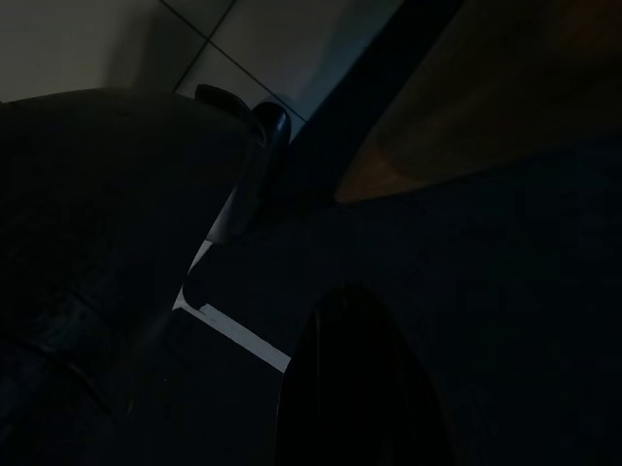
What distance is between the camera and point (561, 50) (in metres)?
0.069

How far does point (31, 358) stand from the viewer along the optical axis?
0.100 m

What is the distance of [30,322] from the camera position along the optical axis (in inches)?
4.09

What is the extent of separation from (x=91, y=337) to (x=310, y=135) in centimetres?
47.9

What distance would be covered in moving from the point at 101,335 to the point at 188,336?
50.2cm

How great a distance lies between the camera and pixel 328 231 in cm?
57.7

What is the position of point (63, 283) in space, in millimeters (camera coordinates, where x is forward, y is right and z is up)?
(116, -73, -16)

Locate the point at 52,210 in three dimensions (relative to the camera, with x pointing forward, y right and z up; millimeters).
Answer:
(95, -62, 4)

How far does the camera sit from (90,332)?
11.7 cm

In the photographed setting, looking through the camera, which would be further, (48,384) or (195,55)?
(195,55)

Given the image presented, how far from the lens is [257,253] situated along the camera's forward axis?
0.579 m

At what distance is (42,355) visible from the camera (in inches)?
4.05

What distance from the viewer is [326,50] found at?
20.89 inches

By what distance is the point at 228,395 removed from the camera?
0.607m

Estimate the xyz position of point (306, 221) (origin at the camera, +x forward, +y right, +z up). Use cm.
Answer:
(57.6, -0.7, 0.9)

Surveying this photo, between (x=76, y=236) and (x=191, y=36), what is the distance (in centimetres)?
49.9

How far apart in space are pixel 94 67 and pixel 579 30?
1.969ft

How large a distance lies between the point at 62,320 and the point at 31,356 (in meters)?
0.012

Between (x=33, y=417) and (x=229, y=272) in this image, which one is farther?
(x=229, y=272)

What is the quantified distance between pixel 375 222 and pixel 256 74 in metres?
0.273

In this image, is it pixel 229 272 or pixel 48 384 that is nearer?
pixel 48 384
